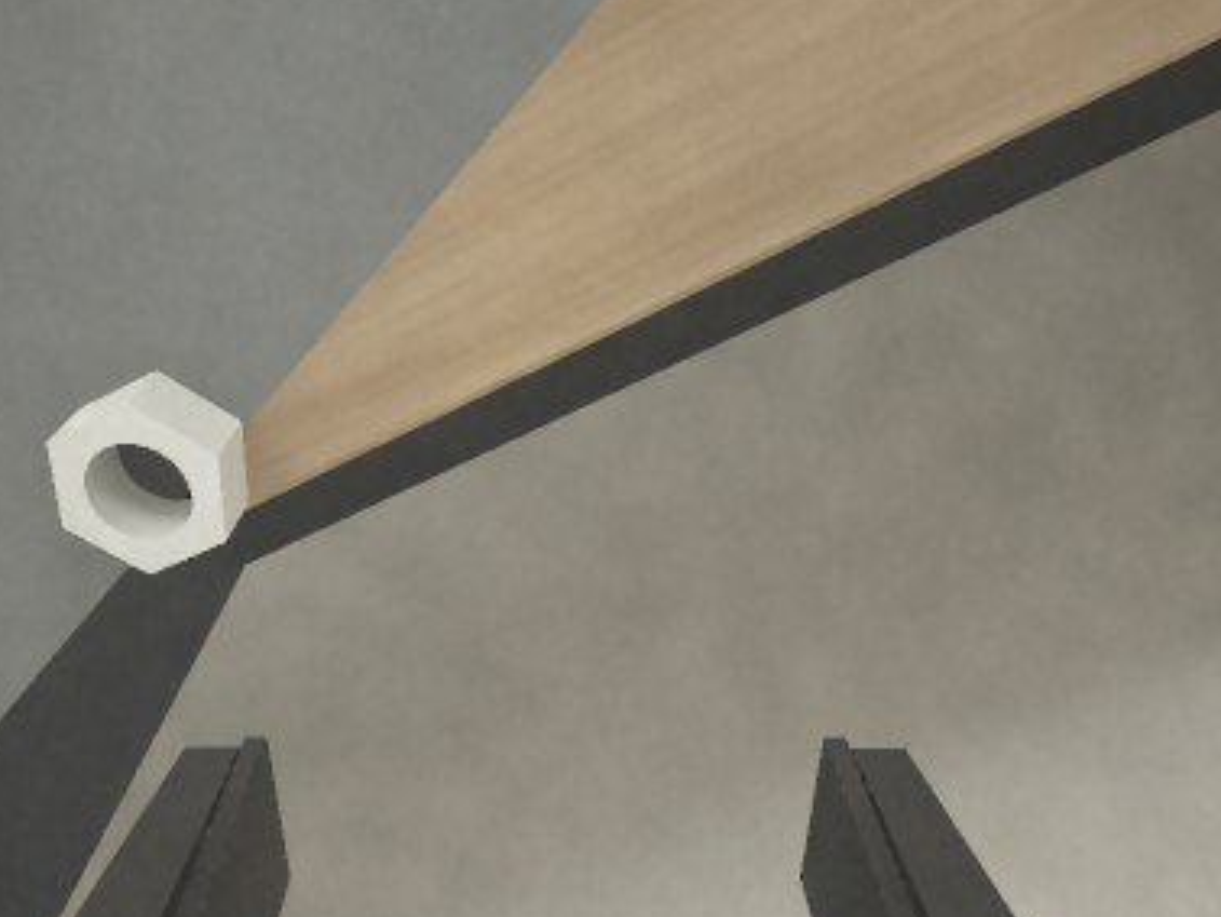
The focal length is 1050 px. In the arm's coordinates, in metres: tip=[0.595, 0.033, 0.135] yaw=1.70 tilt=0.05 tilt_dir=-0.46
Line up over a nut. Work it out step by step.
Nut: at (124, 503)
Where the gripper would land: (565, 312)
Offset right in the image ≈ -0.089 m
Offset up in the image ≈ -0.037 m
Image right, in the arm's axes = (cos(yaw), sin(yaw)) = (cos(1.70), sin(1.70)) = (-0.129, 0.992)
Image up, in the arm's axes = (-sin(yaw), cos(yaw)) = (-0.992, -0.129)
Move = offset right × image right + offset up × image up = -0.089 × (-0.129, 0.992) + (-0.037) × (-0.992, -0.129) = (0.048, -0.084) m
Goal = tip + move = (0.595, 0.033) + (0.048, -0.084) = (0.643, -0.051) m
Length of the move = √(0.048² + (-0.084)²) = 0.097 m
Already lined up (within 0.02 m)? 0.097 ≥ 0.02, so no
